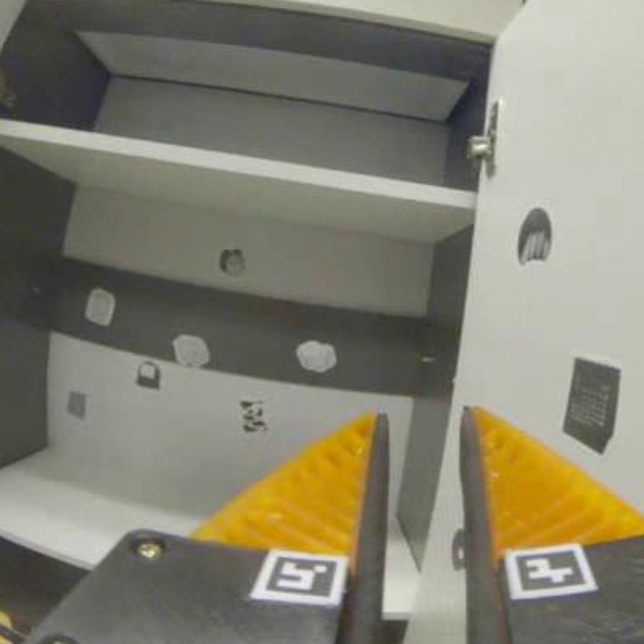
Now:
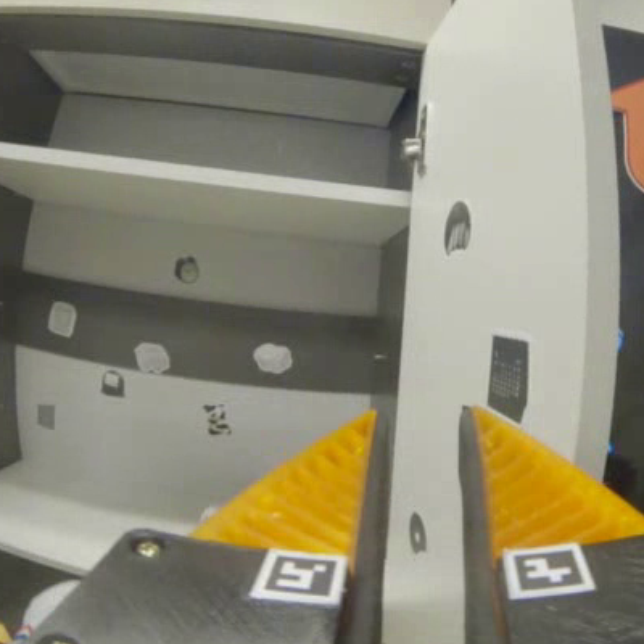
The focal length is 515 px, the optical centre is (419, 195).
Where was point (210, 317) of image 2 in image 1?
[253, 312]
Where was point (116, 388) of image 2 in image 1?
[152, 380]
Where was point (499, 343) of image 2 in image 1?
[583, 367]
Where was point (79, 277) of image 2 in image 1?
[121, 265]
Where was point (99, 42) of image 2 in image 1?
[150, 25]
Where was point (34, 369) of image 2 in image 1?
[68, 358]
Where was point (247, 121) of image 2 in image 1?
[301, 111]
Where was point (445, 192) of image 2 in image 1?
[519, 196]
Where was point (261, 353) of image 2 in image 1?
[304, 350]
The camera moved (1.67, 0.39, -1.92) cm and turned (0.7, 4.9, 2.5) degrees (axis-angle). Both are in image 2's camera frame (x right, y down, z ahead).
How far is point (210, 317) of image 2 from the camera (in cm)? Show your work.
Match in image 1: (253, 312)
Lens distortion: too large to triangulate
Estimated depth ≈ 57.5 cm
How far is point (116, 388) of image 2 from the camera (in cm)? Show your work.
Match in image 1: (152, 380)
Lens distortion: too large to triangulate
Estimated depth ≈ 52.1 cm
